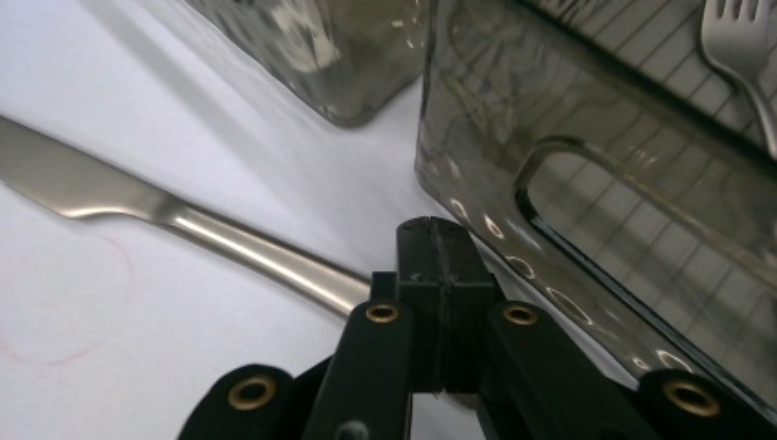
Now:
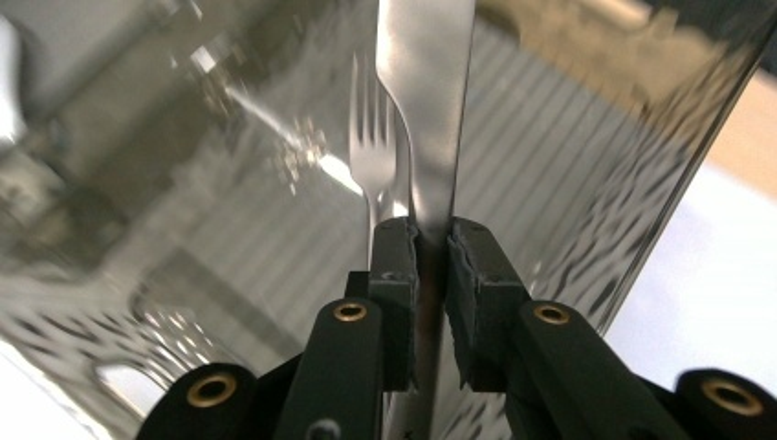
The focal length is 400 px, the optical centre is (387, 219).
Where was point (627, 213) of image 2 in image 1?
out of view
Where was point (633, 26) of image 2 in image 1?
out of view
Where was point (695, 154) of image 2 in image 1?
out of view
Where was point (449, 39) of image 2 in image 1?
out of view
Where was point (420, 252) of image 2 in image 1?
moved
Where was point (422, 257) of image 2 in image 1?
moved
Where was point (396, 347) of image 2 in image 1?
on the gripper
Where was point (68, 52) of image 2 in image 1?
out of view
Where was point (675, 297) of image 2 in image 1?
out of view
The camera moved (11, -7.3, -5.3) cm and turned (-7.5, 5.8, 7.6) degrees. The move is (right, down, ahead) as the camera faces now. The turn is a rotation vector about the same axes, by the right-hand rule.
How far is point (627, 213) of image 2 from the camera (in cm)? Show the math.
Match in image 1: out of view, so can't triangulate
Estimated depth ≈ 15.4 cm
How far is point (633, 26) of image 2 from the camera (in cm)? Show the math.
Match in image 1: out of view, so can't triangulate
Estimated depth ≈ 19.8 cm
